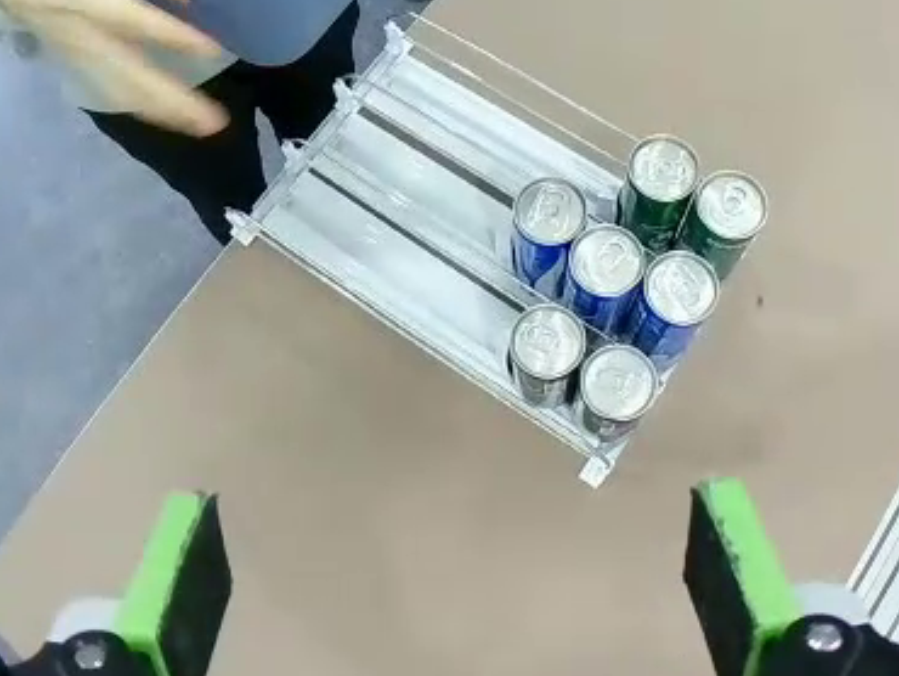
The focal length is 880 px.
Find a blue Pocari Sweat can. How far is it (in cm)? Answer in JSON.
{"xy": [547, 210], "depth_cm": 59.8}
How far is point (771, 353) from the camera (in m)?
0.69
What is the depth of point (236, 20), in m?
0.46
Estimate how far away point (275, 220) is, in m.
0.75
